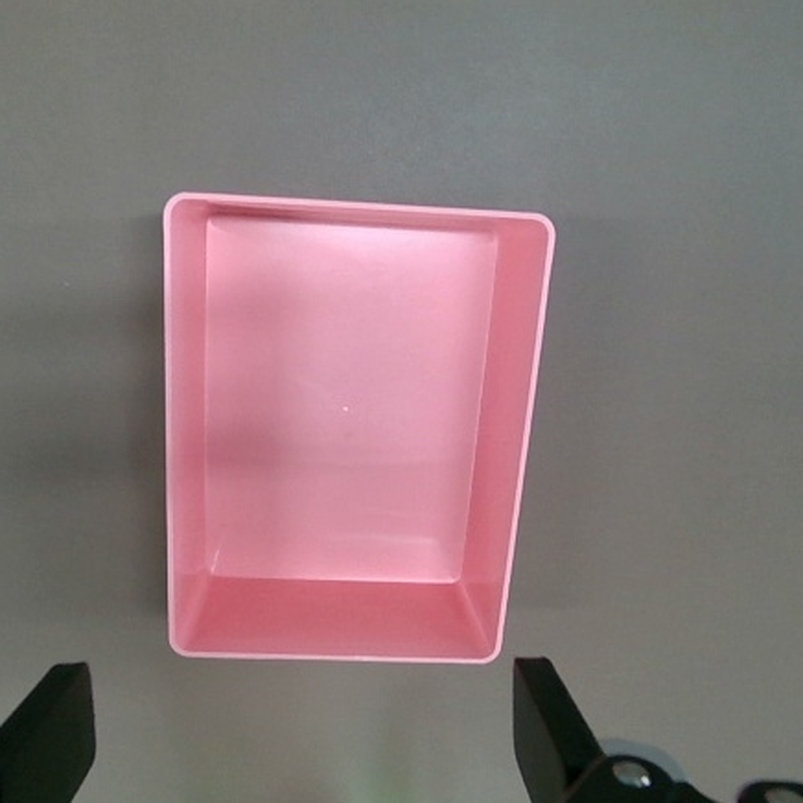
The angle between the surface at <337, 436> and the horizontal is 1 deg.
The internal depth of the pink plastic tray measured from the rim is 4 inches.
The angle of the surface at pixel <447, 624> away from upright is 3 deg.
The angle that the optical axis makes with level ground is 74 deg.
